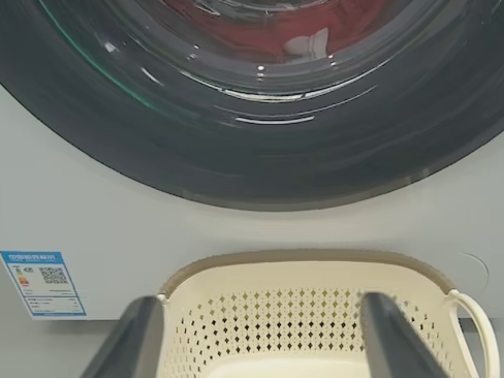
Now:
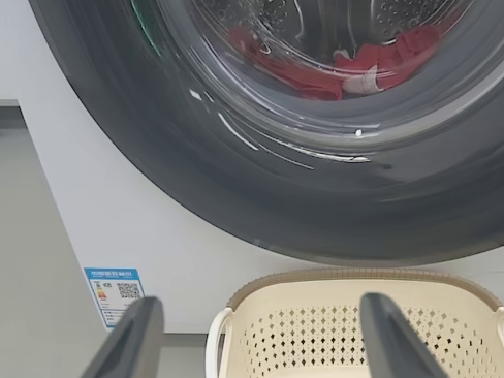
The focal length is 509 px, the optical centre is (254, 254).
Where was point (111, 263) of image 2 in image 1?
[30, 247]
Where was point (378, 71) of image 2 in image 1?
[324, 29]
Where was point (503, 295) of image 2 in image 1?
[455, 277]
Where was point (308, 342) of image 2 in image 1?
[252, 328]
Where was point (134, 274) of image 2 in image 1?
[58, 257]
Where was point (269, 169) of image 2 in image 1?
[201, 141]
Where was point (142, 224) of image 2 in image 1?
[63, 202]
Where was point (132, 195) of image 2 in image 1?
[50, 170]
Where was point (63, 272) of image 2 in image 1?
out of view
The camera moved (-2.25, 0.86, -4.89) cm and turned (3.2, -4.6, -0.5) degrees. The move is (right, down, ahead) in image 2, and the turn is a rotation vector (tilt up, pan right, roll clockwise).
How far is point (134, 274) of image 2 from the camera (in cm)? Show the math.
Same point in image 1: (58, 257)
Lens distortion: small
With the camera's turn undone = (58, 257) rotated by (-3.2, 4.6, 0.5) degrees = (103, 284)
Parallax in x = 103 - 134 = -31 px
Pixels from centre = 103 - 254 = -151 px
Depth = (focal length × move right - pixels from centre × move ahead) / parallax = (509 × (-2.25) - (-151) × (-4.89)) / (-31) = (-1145.25 - 738.39) / (-31) = -1883.64 / (-31) = 60.8 cm
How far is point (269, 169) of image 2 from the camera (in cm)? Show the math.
Same point in image 1: (201, 141)
Lens distortion: small
With the camera's turn undone = (201, 141) rotated by (-3.2, 4.6, 0.5) degrees = (243, 171)
Parallax in x = 243 - 269 = -26 px
Pixels from centre = 243 - 254 = -11 px
Depth = (focal length × move right - pixels from centre × move ahead) / parallax = (509 × (-2.25) - (-11) × (-4.89)) / (-26) = (-1145.25 - 53.79) / (-26) = -1199.04 / (-26) = 46.1 cm
